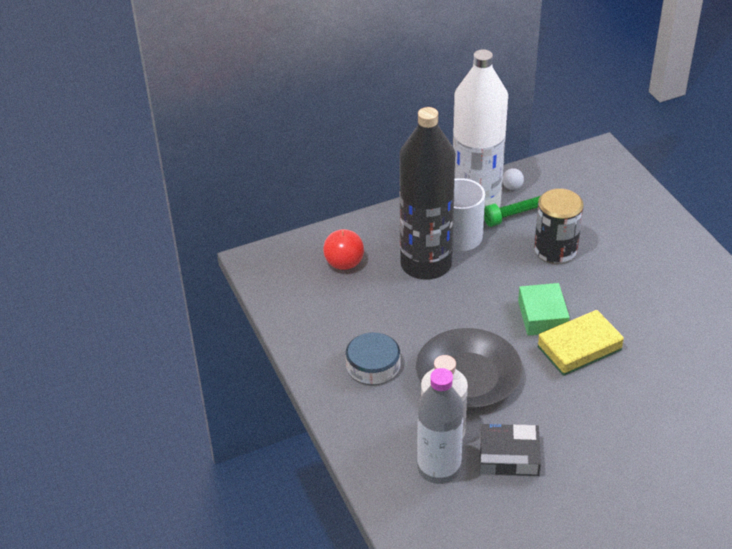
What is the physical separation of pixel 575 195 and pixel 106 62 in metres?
2.583

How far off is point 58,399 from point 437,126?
5.302ft

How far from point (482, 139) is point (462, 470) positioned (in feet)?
1.909

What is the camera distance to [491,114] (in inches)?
79.51

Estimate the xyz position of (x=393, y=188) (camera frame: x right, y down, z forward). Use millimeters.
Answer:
(59, -183, 2618)

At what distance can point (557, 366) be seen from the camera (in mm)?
1905

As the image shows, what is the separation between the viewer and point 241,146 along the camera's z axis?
2.377m

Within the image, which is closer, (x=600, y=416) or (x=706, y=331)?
(x=600, y=416)

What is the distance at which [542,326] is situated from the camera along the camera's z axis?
1.949m

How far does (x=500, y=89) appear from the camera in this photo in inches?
79.44

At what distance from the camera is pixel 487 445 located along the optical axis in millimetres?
1766

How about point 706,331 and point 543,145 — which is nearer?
point 706,331

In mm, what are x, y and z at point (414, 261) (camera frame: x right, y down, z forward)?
(81, -21, 2038)

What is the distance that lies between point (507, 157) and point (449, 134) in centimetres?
18.4

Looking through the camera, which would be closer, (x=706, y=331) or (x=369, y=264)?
(x=706, y=331)

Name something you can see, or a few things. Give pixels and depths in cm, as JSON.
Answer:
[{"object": "sponge", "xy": [580, 342], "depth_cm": 190.8}, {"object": "bottle", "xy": [481, 127], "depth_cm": 203.5}]

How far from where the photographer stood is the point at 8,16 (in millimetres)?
4457

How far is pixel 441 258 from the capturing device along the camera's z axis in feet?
6.678
